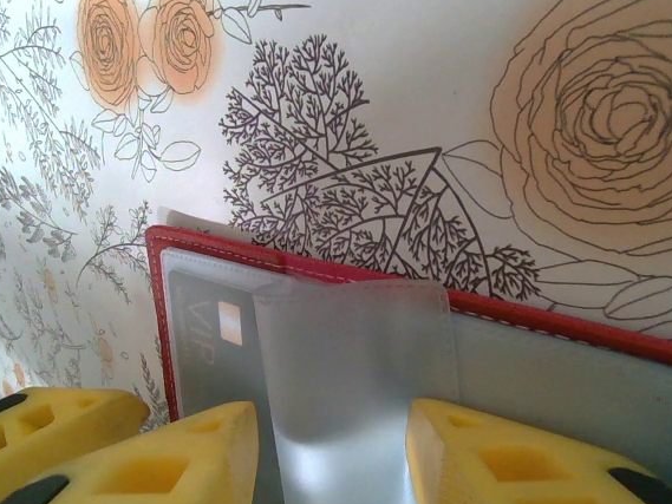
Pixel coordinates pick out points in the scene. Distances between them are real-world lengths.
Input: How much is the distance from the spot at column 52, row 403 to the spot at column 558, row 381?
Output: Approx. 6 in
Input: Camera-to-spot at column 217, row 41 range?
Output: Approx. 4 in
Input: Report the depth value at the spot at column 458, row 241.
Output: Approx. 3 in
Input: Now find how far the spot at column 182, row 307 is from the spot at column 542, row 442.
Output: Approx. 4 in
Input: The spot at column 542, row 442 — depth?
Output: Approx. 3 in
